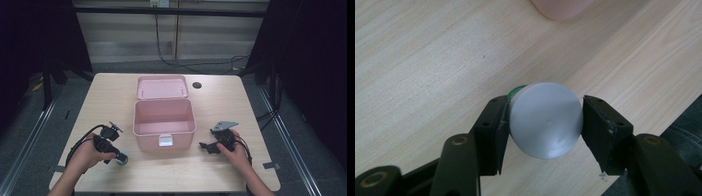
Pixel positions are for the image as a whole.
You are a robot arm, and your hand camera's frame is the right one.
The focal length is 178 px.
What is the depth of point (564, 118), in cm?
8.6
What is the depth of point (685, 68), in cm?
18.5
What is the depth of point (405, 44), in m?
0.122
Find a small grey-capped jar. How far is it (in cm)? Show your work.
Position in the image: (544, 120)
Edge pixels: (546, 83), (546, 159)
Span in pixels = 159 - 83 = 76 px
Actual span ≈ 3.6 cm
Distance = focal length × actual span / span in pixels = 178 × 3.6 / 76 = 8.4 cm
